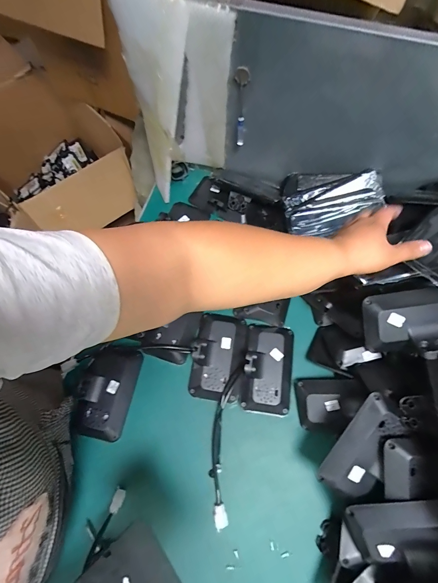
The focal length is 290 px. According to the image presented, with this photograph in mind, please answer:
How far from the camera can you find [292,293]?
37.0cm

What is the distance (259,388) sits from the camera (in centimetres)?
52.9

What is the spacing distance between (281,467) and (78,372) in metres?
0.409

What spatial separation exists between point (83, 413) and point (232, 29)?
0.661m

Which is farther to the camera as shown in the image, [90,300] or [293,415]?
[293,415]

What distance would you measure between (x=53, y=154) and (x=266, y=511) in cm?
186.1

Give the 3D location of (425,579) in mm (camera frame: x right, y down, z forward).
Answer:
(249, 349, 354)

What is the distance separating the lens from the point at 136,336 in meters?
0.571

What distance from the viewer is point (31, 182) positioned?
1.642m

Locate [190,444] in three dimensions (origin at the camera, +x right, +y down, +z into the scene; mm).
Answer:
(-52, 276, 527)

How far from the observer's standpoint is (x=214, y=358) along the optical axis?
54.6 cm

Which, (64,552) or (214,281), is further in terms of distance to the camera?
(64,552)

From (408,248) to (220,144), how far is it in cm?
44.6

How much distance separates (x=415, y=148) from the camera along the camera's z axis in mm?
584

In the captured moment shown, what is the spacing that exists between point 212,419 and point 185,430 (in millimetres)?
54

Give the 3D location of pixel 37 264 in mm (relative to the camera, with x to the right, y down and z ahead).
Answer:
(-120, -18, 194)

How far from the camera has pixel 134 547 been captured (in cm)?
29.8

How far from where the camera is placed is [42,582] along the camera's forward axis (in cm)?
35.0

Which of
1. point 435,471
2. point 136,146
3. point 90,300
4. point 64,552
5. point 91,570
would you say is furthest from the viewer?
point 136,146

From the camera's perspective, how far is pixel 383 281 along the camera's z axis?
1.536 feet

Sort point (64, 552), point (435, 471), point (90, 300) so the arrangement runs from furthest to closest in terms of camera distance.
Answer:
point (64, 552) > point (435, 471) > point (90, 300)

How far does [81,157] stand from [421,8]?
154.6 centimetres
